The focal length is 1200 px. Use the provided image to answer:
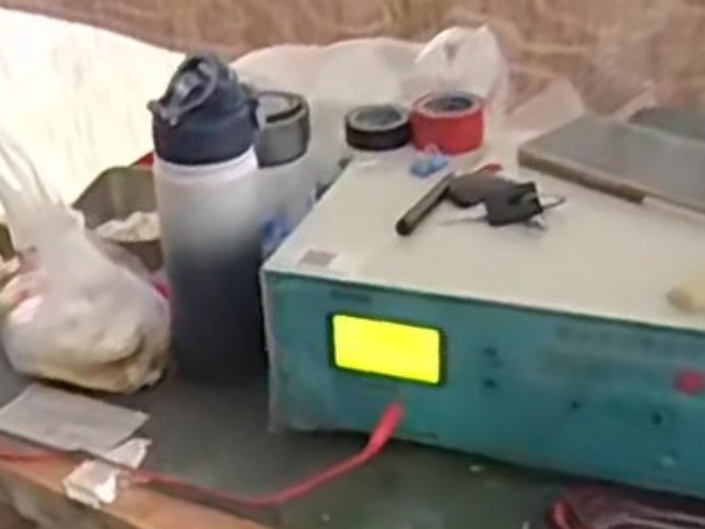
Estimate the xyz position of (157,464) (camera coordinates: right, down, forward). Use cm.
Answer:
(-13.7, 14.2, 83.2)

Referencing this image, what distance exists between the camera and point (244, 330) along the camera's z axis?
871mm

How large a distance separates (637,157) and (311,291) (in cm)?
46.5

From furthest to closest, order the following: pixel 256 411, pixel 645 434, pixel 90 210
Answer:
pixel 90 210 > pixel 256 411 > pixel 645 434

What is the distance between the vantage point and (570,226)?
31.25 inches

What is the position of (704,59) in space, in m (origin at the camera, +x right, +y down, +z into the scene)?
(0.304, -0.180, 1.153)

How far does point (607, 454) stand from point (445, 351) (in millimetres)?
114

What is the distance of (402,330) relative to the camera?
0.79 meters

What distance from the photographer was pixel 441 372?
777 mm

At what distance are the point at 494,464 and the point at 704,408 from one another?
13.0cm

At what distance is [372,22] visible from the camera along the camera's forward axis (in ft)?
4.09

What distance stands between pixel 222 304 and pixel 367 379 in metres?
0.13

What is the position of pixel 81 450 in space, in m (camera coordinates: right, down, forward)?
(-0.188, 0.131, 0.818)

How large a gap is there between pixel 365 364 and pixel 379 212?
103 mm

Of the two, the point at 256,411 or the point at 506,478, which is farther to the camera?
the point at 256,411

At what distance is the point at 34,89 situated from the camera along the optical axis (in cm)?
152.3

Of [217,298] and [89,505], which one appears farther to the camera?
[217,298]

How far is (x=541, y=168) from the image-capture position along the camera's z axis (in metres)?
0.88

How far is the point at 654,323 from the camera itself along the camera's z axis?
733 millimetres

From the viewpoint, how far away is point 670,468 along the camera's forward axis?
760 millimetres

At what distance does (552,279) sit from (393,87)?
27.5cm

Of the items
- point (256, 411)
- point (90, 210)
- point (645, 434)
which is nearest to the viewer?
point (645, 434)

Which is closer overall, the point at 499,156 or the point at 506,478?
the point at 506,478
